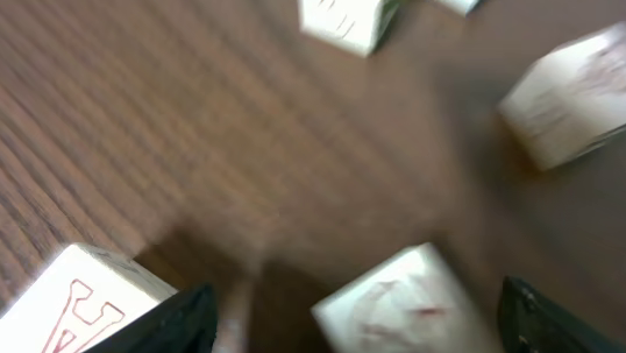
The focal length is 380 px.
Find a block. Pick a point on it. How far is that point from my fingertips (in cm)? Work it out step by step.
Where the fingertips would meet: at (349, 312), depth ≈ 9.5 cm
Block: at (600, 82), depth ≈ 11.3 cm
Forward = object depth - fingertip depth = 11.3 - 9.5 = 1.8 cm
Right of the fingertips ≈ 7.6 cm
Down from the fingertips ≈ -6.2 cm
Straight-line distance = sqrt(forward^2 + right^2 + down^2) = sqrt(1.8^2 + 7.6^2 + (-6.2)^2) = 10.0 cm
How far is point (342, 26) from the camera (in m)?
0.138
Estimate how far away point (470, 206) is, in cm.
12.9
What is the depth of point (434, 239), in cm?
12.5
